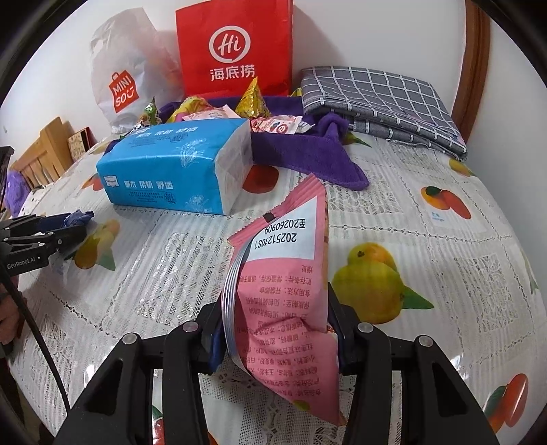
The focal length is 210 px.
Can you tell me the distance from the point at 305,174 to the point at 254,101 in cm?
14.7

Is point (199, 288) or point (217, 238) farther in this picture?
point (217, 238)

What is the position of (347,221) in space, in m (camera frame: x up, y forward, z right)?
(0.009, 0.169, 0.058)

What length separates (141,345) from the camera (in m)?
0.061

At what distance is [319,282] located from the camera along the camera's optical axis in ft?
0.238

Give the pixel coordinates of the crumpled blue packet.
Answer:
(79, 217)

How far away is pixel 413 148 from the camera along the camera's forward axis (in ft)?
0.936

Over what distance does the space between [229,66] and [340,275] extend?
1.377 ft

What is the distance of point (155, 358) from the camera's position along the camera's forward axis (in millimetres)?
60

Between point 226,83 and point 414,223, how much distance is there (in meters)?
0.414

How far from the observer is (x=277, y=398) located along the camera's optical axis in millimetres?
84

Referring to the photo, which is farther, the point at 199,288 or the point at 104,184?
the point at 104,184

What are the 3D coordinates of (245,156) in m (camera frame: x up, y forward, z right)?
(0.075, 0.196, -0.032)

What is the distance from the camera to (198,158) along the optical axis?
0.451ft

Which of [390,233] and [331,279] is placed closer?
[331,279]

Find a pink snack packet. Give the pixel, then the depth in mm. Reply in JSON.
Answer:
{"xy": [284, 274], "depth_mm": 74}

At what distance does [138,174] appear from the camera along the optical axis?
155mm

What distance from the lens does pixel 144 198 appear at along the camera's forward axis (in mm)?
174

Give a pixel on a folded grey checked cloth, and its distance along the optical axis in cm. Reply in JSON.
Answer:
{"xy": [376, 99], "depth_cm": 30.8}

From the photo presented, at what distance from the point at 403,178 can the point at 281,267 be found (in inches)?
8.72
